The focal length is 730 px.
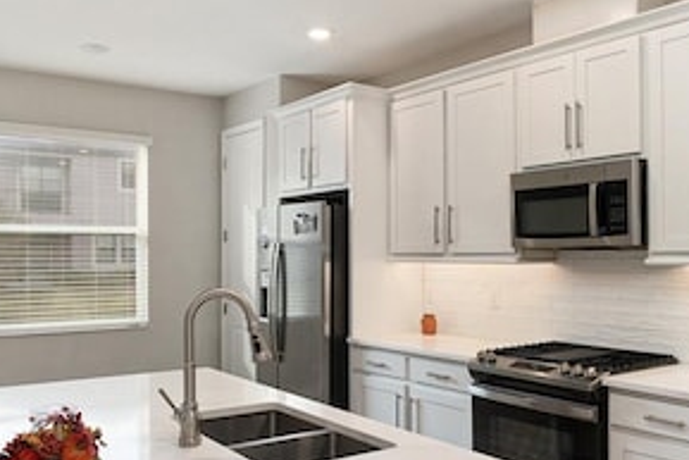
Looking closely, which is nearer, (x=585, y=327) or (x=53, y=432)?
(x=53, y=432)

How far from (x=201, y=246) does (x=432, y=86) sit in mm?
2618

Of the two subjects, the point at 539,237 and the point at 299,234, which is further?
the point at 299,234

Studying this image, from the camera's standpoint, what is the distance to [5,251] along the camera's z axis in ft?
17.2

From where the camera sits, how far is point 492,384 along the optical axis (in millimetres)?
3297

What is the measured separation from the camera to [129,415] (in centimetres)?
226

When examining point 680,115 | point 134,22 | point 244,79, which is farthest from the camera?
point 244,79

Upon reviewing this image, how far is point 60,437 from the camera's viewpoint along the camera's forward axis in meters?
1.69

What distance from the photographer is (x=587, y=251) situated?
3.59 meters

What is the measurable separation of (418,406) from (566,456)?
1.05 meters

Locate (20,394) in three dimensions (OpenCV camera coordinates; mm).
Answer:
(-1104, 566, 2547)

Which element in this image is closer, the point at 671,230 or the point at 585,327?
the point at 671,230

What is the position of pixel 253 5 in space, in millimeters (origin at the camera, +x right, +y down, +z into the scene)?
(-460, -1156, 3861)

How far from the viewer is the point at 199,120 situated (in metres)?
5.97

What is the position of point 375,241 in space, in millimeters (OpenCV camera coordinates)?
(198, 77, 4480)

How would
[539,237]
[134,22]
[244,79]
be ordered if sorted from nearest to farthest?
[539,237], [134,22], [244,79]

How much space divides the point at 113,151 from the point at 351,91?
2.18m

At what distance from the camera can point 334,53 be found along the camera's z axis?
15.4 ft

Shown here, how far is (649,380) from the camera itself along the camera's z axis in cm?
278

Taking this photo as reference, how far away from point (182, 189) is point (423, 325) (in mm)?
2434

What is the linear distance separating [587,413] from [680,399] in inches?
14.6

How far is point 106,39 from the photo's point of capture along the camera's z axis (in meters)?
4.51

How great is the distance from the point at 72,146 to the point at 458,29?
117 inches
